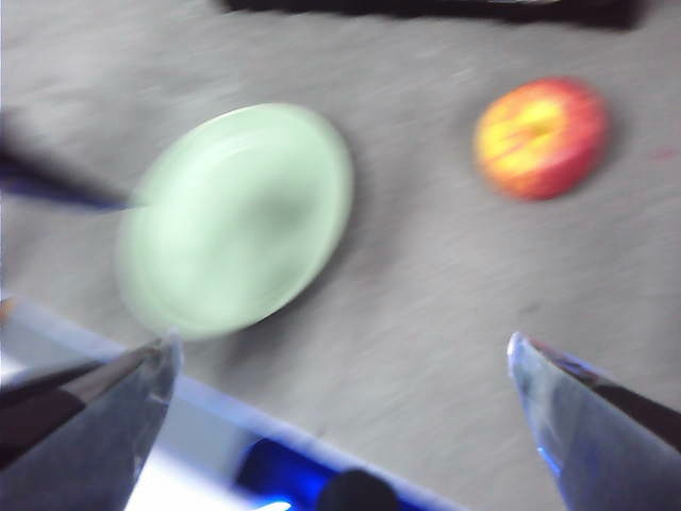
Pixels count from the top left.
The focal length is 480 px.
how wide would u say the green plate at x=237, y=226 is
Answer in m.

About 0.24 m

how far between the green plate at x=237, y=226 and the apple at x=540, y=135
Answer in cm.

About 25 cm

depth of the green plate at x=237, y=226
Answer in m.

About 0.42 m

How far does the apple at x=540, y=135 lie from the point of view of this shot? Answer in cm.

About 29 cm

